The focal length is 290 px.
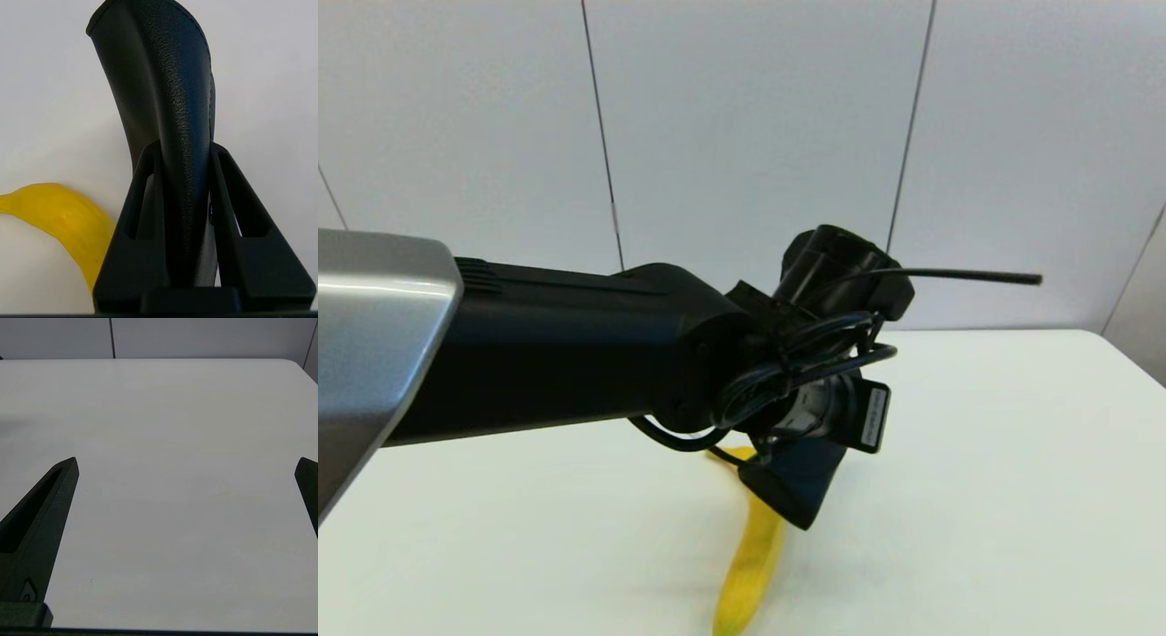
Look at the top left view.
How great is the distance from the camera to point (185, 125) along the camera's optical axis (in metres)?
0.094

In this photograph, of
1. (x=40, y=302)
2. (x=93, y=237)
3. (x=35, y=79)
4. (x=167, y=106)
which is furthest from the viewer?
(x=35, y=79)

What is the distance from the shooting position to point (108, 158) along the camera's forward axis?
23.8cm

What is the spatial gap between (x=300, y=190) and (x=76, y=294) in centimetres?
20.9

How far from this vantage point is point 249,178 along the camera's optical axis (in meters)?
0.249

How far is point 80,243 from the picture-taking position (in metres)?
0.196

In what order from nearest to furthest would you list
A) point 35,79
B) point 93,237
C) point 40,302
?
point 93,237 < point 40,302 < point 35,79

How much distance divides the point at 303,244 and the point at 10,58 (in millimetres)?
298

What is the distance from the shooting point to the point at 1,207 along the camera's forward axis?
0.686 ft

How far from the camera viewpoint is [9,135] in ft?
0.761

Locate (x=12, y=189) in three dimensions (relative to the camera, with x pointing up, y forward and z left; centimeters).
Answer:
(-2.4, 22.7, 11.6)

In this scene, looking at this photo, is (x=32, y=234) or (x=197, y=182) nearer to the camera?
(x=197, y=182)

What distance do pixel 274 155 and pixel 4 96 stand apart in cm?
23.7

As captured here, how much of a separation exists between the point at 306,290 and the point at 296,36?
0.275m

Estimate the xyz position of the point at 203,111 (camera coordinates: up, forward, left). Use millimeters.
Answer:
(16, 98, -15)

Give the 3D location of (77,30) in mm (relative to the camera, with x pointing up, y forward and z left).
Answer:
(112, 249, 71)

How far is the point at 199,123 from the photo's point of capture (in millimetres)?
96

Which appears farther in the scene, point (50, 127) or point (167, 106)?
point (50, 127)

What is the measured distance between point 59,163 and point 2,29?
124 millimetres

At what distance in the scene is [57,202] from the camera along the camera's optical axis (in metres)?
0.200

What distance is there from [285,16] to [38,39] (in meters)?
0.229

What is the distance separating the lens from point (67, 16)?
0.820 ft
